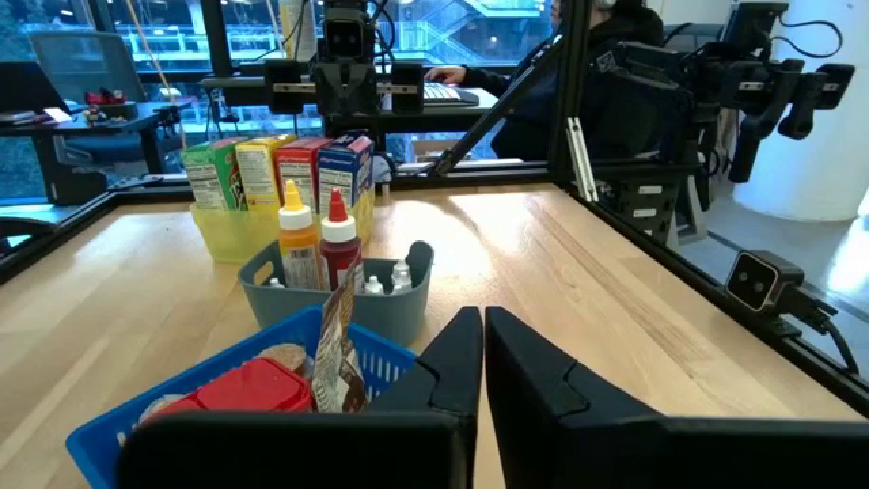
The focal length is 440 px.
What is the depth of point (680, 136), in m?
0.779
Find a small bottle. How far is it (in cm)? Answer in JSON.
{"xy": [342, 243], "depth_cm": 35.5}
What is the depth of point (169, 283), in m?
0.465
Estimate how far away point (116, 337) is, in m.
0.378
